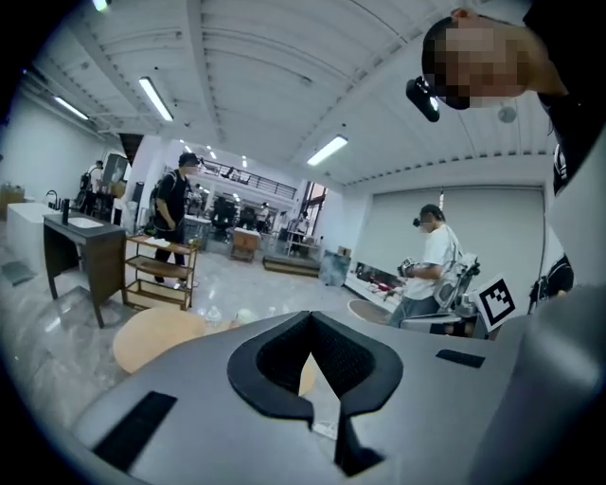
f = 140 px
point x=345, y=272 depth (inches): 133.9
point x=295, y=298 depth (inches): 88.4
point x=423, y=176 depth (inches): 80.2
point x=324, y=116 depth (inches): 68.5
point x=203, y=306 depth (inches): 52.4
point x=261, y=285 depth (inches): 93.4
